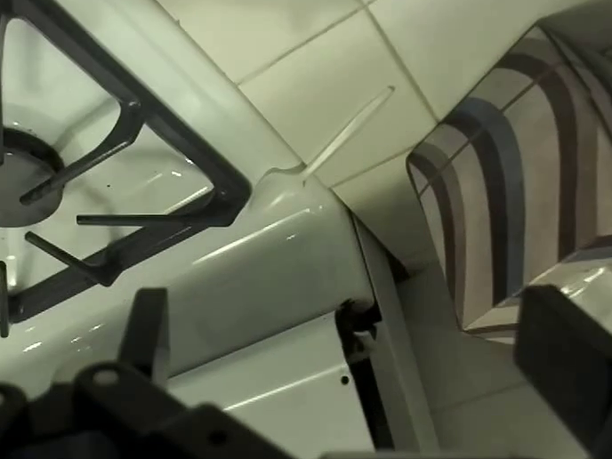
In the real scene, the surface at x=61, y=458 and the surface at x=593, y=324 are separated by 4 inches, point to point.
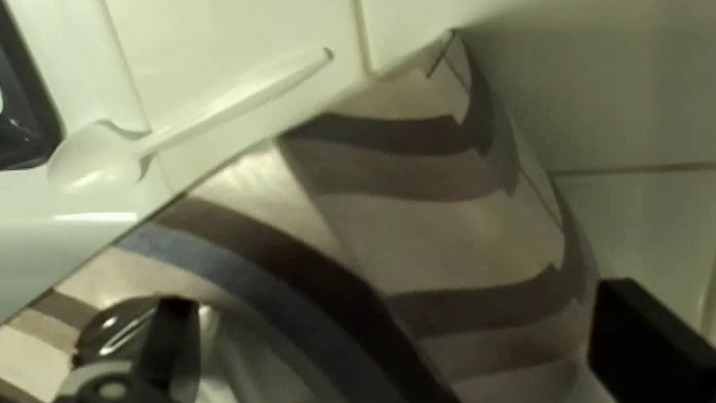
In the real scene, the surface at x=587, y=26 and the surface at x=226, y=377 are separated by 6 inches, point to point.
